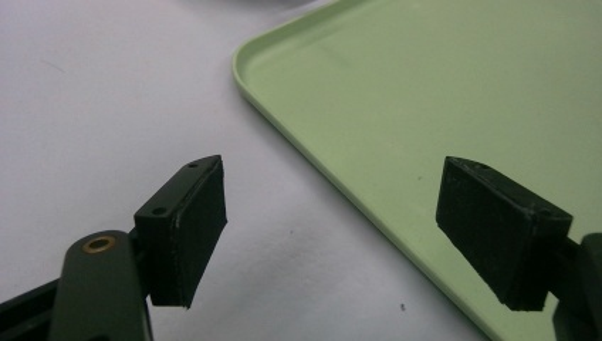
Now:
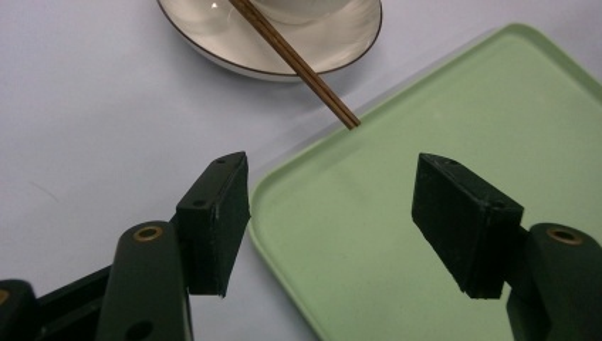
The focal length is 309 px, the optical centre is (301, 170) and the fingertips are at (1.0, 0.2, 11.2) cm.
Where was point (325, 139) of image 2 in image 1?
[304, 16]
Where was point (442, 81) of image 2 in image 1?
out of view
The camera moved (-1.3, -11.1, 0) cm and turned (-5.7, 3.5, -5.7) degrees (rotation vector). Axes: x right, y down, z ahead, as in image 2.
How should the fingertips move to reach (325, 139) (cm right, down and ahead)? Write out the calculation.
In image 1: (304, 16)
Lens distortion: small
With the camera's turn undone = (304, 16) rotated by (5.7, -3.5, 5.7) degrees = (303, -24)
Parallax in y = -24 - 139 = -163 px
Pixels from centre = -24 - 170 = -194 px
Depth = (focal length · move down - pixels from centre · move ahead) / parallax = (309 · (-11.1) - (-194) · 0) / (-163) = (-3429.9 - 0) / (-163) = -3429.9 / (-163) = 21.0 cm
Right of the camera = (x - centre x) · depth / focal length = (325 - 301) · 21.0 / 309 = 1.6 cm
Down from the camera = (y - centre y) · depth / focal length = (139 - 170) · 21.0 / 309 = -2.1 cm
Offset = (right, down, depth) - fingertips = (1.6, -2.1, 21.0) - (1.0, 0.2, 11.2) = (0.6, -2.3, 9.8) cm
Would closing now pinch that exact spot? no
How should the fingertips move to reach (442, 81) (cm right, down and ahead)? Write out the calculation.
In image 1: out of view, so can't triangulate
Depth ≈ 28.2 cm
Right of the camera ≈ 13.0 cm
Down from the camera ≈ -8.2 cm
Offset = (right, down, depth) - fingertips = (13.0, -8.2, 28.2) - (1.0, 0.2, 11.2) = (12.0, -8.4, 17.0) cm
Would closing now pinch that exact spot? no
